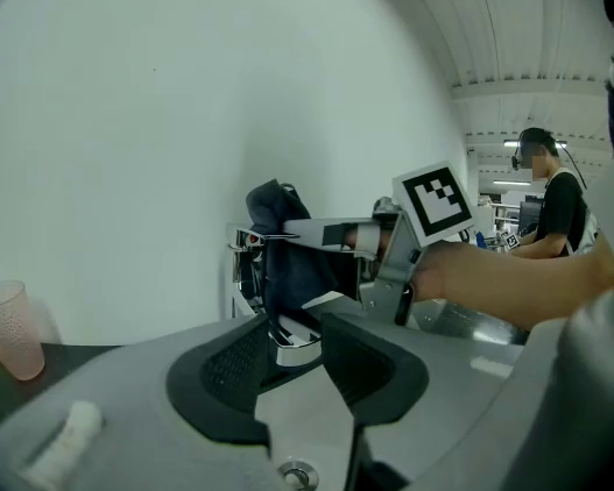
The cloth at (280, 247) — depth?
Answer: I'd estimate 7.1 in.
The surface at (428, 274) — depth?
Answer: I'd estimate 5.9 in.
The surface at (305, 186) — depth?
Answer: I'd estimate 12.4 in.
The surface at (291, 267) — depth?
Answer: I'd estimate 7.1 in.
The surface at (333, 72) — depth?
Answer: I'd estimate 12.0 in.
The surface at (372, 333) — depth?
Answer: I'd estimate 2.8 in.
